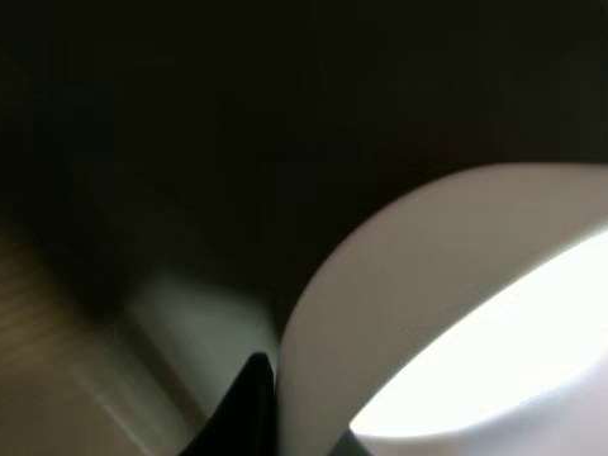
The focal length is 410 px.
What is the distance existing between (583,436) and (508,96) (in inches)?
3.83

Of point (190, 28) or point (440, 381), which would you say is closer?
point (190, 28)

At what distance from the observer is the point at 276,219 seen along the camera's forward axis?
9.8 cm

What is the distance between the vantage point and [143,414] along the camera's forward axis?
0.119m

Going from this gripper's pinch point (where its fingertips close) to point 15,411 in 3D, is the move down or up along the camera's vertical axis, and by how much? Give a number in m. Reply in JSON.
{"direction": "down", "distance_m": 0.020}

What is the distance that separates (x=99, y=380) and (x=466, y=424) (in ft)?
0.347

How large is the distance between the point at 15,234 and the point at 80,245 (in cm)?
1.5

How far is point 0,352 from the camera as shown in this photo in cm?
10.6

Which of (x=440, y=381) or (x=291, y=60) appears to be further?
(x=440, y=381)

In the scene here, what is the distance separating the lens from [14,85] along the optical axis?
0.080m

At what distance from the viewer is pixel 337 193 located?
9.7 cm

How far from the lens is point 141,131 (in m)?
0.087

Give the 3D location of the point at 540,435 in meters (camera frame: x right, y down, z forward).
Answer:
(0.067, 0.059, 0.120)

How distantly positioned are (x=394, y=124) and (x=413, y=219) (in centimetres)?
2.2

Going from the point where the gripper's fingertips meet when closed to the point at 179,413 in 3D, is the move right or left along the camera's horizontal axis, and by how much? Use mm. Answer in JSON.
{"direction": "left", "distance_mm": 31}

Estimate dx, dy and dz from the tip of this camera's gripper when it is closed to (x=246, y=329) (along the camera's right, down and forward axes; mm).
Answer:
(-9, -6, 15)

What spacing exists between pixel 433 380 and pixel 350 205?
0.053 metres

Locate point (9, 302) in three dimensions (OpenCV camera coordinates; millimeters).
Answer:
(-75, 19, 100)

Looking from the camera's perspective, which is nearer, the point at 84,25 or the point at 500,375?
the point at 84,25

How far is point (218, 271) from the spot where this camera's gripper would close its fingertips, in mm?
28

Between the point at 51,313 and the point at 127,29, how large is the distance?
0.238 feet

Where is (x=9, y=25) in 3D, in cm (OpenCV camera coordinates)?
(-5.7, -3.9, 7.6)

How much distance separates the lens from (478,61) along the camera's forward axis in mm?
89

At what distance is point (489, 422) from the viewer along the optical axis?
121 millimetres

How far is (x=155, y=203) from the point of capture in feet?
0.306
